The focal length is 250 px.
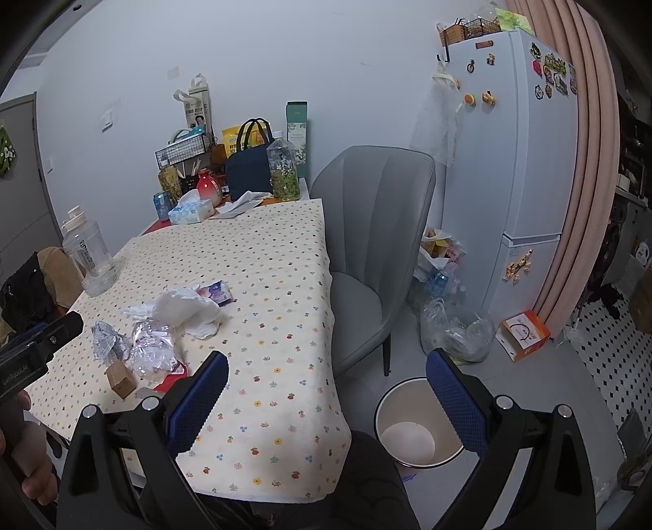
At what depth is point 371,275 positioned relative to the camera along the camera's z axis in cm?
84.1

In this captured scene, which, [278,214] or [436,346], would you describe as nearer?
[278,214]

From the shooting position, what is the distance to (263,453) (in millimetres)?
190

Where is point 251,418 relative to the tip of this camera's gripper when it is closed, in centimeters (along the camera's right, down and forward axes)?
(-7.9, 10.7, 9.4)

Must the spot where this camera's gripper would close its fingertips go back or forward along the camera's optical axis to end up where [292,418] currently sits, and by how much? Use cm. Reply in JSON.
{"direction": "forward", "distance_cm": 9.3}

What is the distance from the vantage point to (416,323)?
1264mm

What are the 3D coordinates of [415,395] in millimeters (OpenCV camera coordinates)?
(242, 315, 599)

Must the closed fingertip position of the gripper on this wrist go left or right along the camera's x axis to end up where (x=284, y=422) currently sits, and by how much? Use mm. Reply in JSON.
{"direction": "left", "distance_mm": 42}

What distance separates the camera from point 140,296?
1.363 ft

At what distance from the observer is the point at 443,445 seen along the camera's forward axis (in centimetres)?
54.5

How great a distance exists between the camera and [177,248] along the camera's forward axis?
57.6 centimetres

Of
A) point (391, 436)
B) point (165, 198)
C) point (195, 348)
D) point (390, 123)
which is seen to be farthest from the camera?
point (390, 123)

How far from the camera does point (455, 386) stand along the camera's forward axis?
3.19 inches

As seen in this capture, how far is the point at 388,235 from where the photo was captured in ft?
2.355

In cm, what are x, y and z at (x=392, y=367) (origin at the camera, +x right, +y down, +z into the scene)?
(30.4, 39.9, 107.0)

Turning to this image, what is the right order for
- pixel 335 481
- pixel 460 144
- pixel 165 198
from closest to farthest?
pixel 335 481, pixel 165 198, pixel 460 144

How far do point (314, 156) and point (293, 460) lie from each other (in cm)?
115.1

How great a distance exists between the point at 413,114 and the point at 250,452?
133.4 centimetres

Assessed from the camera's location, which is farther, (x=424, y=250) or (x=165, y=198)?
(x=424, y=250)

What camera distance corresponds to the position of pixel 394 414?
2.092ft

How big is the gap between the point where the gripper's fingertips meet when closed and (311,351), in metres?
0.174

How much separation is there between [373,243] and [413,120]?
2.399ft

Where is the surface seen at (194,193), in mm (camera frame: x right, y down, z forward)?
(-419, -276, 689)

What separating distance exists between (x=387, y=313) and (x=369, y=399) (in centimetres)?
47.0

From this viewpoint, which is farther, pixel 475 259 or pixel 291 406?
pixel 475 259

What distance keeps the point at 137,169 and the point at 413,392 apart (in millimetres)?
1557

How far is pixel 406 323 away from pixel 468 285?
39.1 cm
